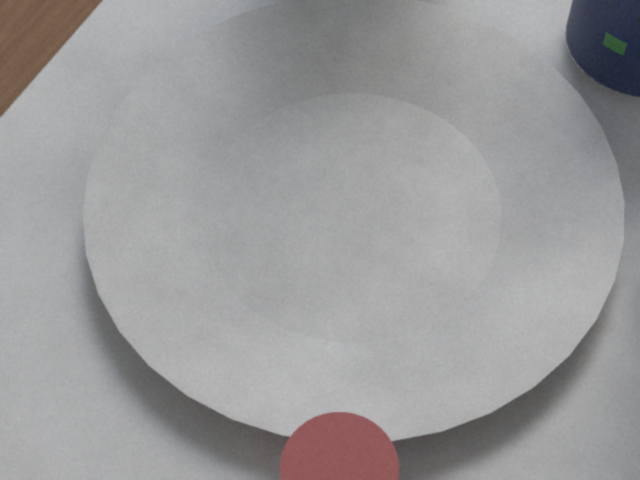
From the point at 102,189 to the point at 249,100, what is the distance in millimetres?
75

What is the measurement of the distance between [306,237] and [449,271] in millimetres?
56

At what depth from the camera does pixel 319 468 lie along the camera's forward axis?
297mm

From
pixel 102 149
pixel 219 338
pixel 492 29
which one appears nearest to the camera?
pixel 219 338

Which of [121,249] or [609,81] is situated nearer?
[121,249]

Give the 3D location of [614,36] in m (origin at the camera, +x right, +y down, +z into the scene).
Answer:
(0.117, -0.081, 0.423)

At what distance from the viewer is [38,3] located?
5.115 feet

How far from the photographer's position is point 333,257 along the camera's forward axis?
15.98 inches

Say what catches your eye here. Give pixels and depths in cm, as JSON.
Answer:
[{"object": "plate", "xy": [353, 216], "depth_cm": 41.6}]

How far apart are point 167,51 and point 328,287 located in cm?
14.1

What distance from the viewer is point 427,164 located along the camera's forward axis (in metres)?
0.43

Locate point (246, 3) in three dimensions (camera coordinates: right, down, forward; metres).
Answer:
(-0.033, -0.107, 0.483)

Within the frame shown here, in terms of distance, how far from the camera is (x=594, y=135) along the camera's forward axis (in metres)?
0.42

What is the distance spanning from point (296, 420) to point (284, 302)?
54 mm

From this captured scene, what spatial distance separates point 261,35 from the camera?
0.45 meters

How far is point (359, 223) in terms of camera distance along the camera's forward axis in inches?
16.29

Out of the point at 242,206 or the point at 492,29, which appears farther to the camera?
the point at 492,29

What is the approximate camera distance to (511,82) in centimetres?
43.7
